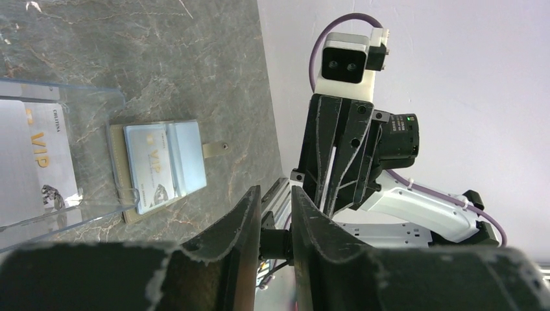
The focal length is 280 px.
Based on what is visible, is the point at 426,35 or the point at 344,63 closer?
the point at 344,63

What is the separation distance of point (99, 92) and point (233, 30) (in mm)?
378

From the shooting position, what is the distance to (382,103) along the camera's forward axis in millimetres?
738

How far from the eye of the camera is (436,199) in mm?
425

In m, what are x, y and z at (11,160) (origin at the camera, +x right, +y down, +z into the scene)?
(-0.188, 0.002, 0.196)

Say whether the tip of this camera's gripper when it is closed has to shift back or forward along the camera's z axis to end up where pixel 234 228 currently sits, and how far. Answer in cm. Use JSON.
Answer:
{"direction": "back", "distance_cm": 6.1}

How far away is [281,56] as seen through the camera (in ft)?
2.526

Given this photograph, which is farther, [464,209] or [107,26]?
[464,209]

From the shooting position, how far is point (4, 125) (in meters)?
0.193

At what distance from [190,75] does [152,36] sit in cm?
8.1

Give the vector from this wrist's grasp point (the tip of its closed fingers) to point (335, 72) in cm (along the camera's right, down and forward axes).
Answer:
(5.7, -10.0, 12.5)

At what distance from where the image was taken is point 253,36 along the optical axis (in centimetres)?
68.7

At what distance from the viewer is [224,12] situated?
21.59 inches

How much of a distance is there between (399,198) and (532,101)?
515 mm

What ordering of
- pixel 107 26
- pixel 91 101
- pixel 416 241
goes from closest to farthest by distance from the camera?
pixel 91 101 < pixel 107 26 < pixel 416 241

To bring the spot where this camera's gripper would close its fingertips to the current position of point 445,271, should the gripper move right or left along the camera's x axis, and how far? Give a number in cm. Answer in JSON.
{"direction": "right", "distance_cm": 2.1}

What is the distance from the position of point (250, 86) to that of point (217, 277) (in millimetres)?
634

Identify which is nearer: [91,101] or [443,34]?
[91,101]

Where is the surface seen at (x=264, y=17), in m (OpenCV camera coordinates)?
(-0.040, -0.376, 0.752)

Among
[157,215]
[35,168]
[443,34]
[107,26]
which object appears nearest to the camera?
[35,168]

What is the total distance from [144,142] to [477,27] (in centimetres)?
74.2

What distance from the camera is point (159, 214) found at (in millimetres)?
338

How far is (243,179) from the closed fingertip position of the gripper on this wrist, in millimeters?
434

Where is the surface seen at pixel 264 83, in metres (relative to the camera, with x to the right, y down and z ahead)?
(-0.041, -0.194, 0.740)

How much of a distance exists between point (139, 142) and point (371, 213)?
0.693m

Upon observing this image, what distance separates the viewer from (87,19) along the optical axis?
0.265 meters

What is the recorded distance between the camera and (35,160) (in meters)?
0.210
